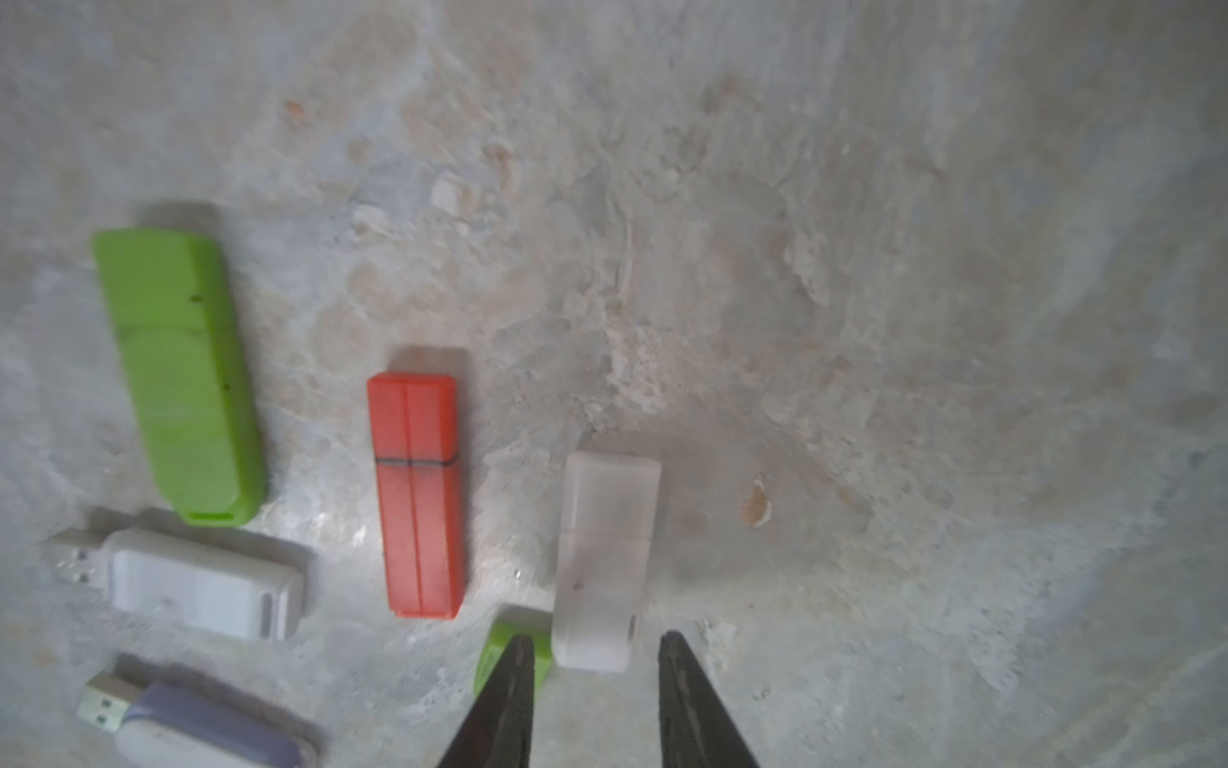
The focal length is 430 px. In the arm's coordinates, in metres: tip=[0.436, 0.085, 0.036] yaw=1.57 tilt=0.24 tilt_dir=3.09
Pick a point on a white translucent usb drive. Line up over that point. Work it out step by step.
White translucent usb drive: pixel (604, 558)
Spot straight below the gripper: (598, 618)
Gap right in the image ≈ 0.001 m
Gap up in the image ≈ 0.015 m
Image right, in the arm's axes = (cos(yaw), sin(yaw)) = (cos(1.57), sin(1.57)) = (0.001, 1.000)
Image up, in the arm's axes = (-sin(yaw), cos(yaw)) = (-1.000, 0.001)
Move = gap right · image right + gap up · image up = 0.001 · (0.001, 1.000) + 0.015 · (-1.000, 0.001) = (-0.015, 0.001) m
Goal = tip + move = (0.436, 0.085) + (-0.015, 0.001) = (0.421, 0.086) m
Distance to move = √((-0.015)² + 0.001²) = 0.015 m
Lined up before moving (within 0.02 m)? 0.015 < 0.02, so yes
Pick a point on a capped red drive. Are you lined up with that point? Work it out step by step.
Capped red drive: pixel (418, 495)
Spot straight below the gripper: (598, 618)
Gap right in the image ≈ -0.040 m
Gap up in the image ≈ 0.031 m
Image right, in the arm's axes = (cos(yaw), sin(yaw)) = (cos(1.57), sin(1.57)) = (0.001, 1.000)
Image up, in the arm's axes = (-sin(yaw), cos(yaw)) = (-1.000, 0.001)
Move = gap right · image right + gap up · image up = -0.040 · (0.001, 1.000) + 0.031 · (-1.000, 0.001) = (-0.031, -0.040) m
Goal = tip + move = (0.436, 0.085) + (-0.031, -0.040) = (0.405, 0.045) m
Distance to move = √((-0.031)² + (-0.040)²) = 0.051 m
Lined up (within 0.02 m)? 0.051 ≥ 0.02, so no
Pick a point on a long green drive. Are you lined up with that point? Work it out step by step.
Long green drive: pixel (178, 372)
Spot straight below the gripper: (598, 618)
Gap right in the image ≈ -0.087 m
Gap up in the image ≈ 0.057 m
Image right, in the arm's axes = (cos(yaw), sin(yaw)) = (cos(1.57), sin(1.57)) = (0.001, 1.000)
Image up, in the arm's axes = (-sin(yaw), cos(yaw)) = (-1.000, 0.001)
Move = gap right · image right + gap up · image up = -0.087 · (0.001, 1.000) + 0.057 · (-1.000, 0.001) = (-0.057, -0.087) m
Goal = tip + move = (0.436, 0.085) + (-0.057, -0.087) = (0.379, -0.002) m
Distance to move = √((-0.057)² + (-0.087)²) = 0.104 m
Lined up (within 0.02 m)? 0.104 ≥ 0.02, so no
